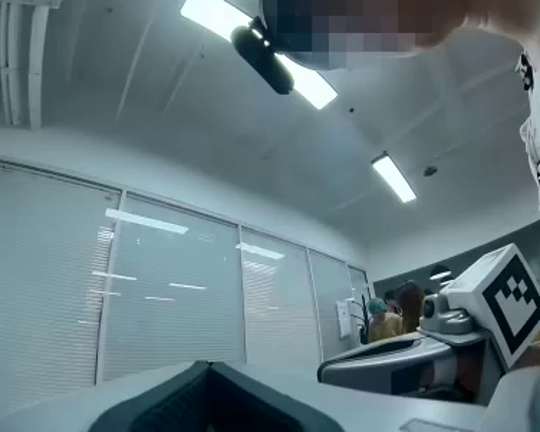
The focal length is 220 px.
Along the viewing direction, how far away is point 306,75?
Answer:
1.91 meters
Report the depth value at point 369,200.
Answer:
4.13 meters
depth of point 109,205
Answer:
1.30 meters
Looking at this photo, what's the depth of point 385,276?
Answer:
4.11 meters
